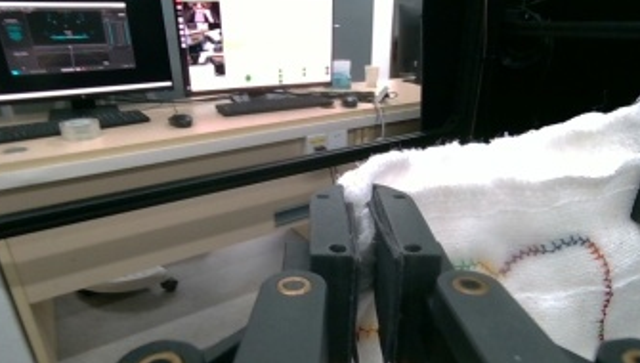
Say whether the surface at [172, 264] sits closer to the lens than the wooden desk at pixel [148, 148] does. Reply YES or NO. NO
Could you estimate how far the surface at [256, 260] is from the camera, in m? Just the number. 1.92
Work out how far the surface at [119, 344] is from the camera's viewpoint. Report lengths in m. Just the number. 1.43
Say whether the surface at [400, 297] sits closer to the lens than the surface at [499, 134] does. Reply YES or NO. YES
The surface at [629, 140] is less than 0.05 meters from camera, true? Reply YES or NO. NO
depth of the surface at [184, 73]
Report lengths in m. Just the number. 1.51
